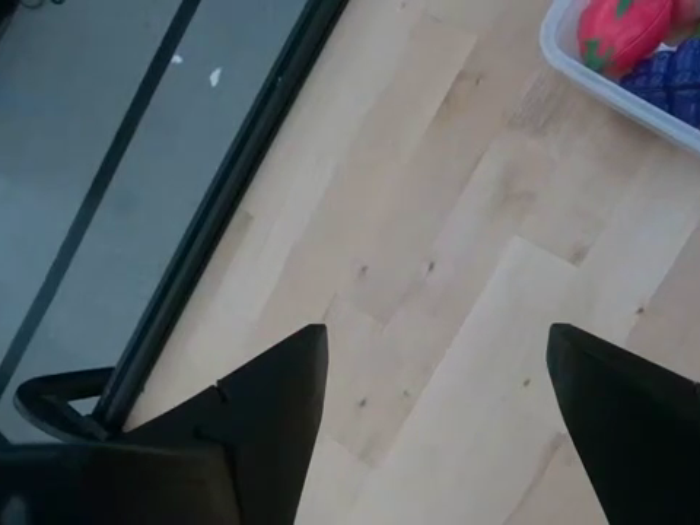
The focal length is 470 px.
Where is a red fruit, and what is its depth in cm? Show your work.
Location: (623, 28)
Edge pixels: (578, 36), (665, 36)
Span in the image = 665 − 578 = 87 px
Physical span ≈ 4.9 cm
Depth = focal length × physical span / span in the image = 470 × 4.9 / 87 = 26.5 cm
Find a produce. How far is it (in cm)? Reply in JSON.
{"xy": [689, 79], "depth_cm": 25.6}
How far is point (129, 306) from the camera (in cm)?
149.3
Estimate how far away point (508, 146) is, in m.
0.330
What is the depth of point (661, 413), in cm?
6.7
